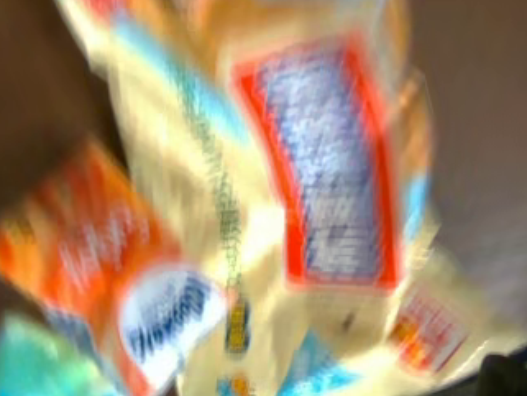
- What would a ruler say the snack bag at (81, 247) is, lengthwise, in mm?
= 73
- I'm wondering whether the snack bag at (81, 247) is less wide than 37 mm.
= No
